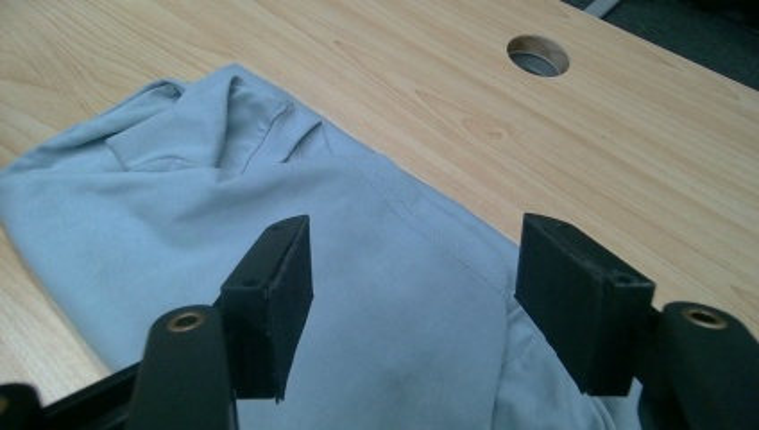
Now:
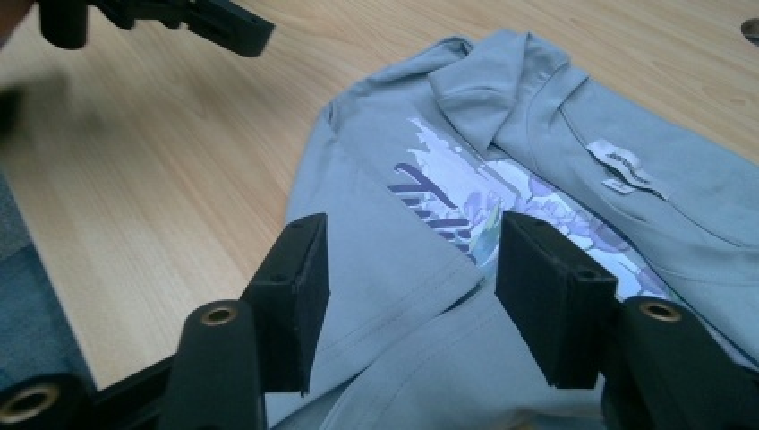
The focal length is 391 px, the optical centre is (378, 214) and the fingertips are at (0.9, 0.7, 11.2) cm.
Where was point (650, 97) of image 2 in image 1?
[406, 135]
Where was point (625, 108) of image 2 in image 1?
[363, 157]
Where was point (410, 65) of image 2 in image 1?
[104, 123]
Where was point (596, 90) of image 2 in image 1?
[331, 137]
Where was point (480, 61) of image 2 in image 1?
[171, 119]
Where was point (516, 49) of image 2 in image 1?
[216, 100]
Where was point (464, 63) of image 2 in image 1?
[152, 123]
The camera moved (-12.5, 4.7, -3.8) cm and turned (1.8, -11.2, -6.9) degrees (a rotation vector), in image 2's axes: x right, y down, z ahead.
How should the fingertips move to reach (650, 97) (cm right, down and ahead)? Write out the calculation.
Match in image 1: (406, 135)
Lens distortion: small
With the camera's turn undone = (406, 135) rotated by (-1.8, 11.2, 6.9) degrees = (493, 154)
Disparity in x = 493 - 650 = -157 px
Pixels from centre = 493 - 378 = 115 px
Depth = (focal length × move right - pixels from centre × move ahead) / disparity = (391 × (-12.5) - 115 × (-3.8)) / (-157) = (-4887.5 - (-437)) / (-157) = -4450.5 / (-157) = 28.3 cm
Right of the camera ≈ 19.9 cm
Down from the camera ≈ -8.6 cm
Offset = (right, down, depth) - fingertips = (19.9, -8.6, 28.3) - (0.9, 0.7, 11.2) = (19.0, -9.3, 17.1) cm
Between the fingers? no
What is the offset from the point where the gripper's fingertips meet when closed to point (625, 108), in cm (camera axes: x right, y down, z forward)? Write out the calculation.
Match in image 1: (363, 157)
Lens distortion: small
With the camera's turn undone = (363, 157) rotated by (-1.8, 11.2, 6.9) degrees = (446, 172)
Disparity in x = 446 - 625 = -179 px
Pixels from centre = 446 - 378 = 68 px
Depth = (focal length × move right - pixels from centre × move ahead) / disparity = (391 × (-12.5) - 68 × (-3.8)) / (-179) = (-4887.5 - (-258.4)) / (-179) = -4629.1 / (-179) = 25.9 cm
Right of the camera ≈ 16.5 cm
Down from the camera ≈ -7.1 cm
Offset = (right, down, depth) - fingertips = (16.5, -7.1, 25.9) - (0.9, 0.7, 11.2) = (15.6, -7.8, 14.7) cm
Between the fingers? no
